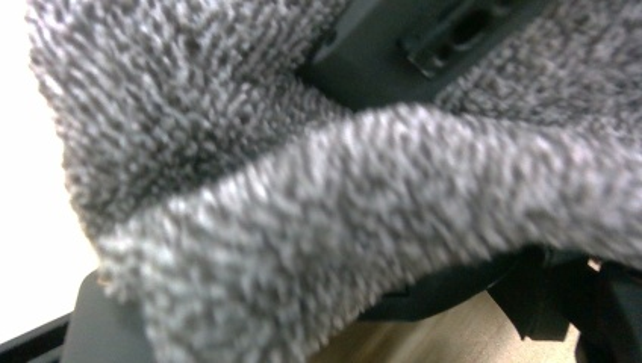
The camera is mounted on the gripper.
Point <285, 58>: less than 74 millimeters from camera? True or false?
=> true
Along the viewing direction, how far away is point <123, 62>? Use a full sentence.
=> Relative to the camera, point <123, 62> sits at a depth of 43 millimeters.
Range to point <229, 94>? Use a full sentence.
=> The camera is separated from point <229, 94> by 49 millimeters.
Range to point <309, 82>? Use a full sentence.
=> The distance from the camera to point <309, 82> is 54 millimeters.
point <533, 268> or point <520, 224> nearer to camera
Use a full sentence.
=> Of point <520, 224> and point <533, 268>, the one nearer the lens is point <520, 224>.
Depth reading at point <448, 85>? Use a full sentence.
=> From the lens, point <448, 85> is about 52 millimeters away.
